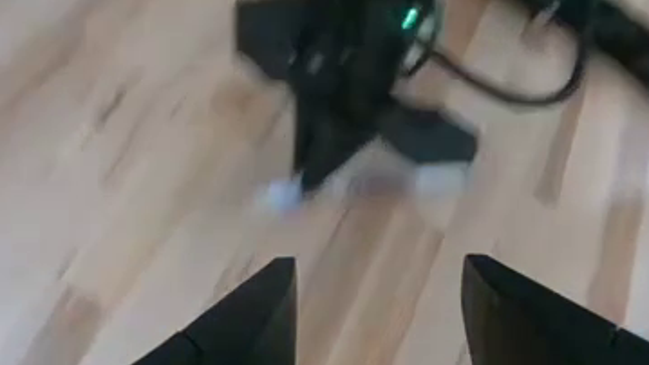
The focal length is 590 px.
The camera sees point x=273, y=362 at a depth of 8.1 centimeters.
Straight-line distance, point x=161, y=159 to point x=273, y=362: 33.4 centimeters.
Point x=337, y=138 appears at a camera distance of 35.7 centimeters.
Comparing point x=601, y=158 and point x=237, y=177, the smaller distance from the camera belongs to point x=237, y=177.
